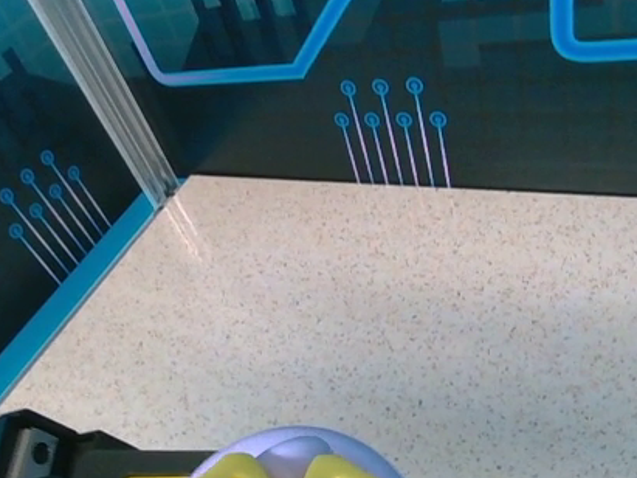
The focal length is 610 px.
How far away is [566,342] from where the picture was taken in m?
0.497

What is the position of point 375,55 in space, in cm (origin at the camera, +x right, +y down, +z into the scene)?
(5.6, -18.1, 61.4)

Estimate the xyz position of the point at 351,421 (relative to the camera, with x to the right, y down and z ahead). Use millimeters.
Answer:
(27, 151, 498)

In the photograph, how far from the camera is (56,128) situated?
0.752 m

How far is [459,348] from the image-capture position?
0.521 metres

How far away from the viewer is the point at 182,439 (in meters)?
0.529

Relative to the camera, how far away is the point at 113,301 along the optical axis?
2.302 feet

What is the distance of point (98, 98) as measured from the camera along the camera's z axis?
0.789 metres

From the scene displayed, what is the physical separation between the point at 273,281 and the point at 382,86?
232mm

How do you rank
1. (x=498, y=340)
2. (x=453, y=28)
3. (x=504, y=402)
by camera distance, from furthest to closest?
(x=453, y=28) → (x=498, y=340) → (x=504, y=402)

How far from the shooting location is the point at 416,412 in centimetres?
48.7

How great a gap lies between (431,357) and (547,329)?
98 mm

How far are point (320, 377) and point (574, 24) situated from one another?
365 mm

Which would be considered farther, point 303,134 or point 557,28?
point 303,134

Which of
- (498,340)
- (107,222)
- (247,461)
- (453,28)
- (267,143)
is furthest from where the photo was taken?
(107,222)

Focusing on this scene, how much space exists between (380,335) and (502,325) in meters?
0.106

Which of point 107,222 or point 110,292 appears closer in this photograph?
point 110,292

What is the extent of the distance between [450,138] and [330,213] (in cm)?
15.7

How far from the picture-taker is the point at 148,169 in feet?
2.846

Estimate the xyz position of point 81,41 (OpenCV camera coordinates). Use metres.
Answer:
(-0.295, -0.246, 0.748)

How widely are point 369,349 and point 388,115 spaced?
0.840 feet

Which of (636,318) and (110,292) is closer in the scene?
(636,318)

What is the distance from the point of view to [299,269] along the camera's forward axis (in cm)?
65.2
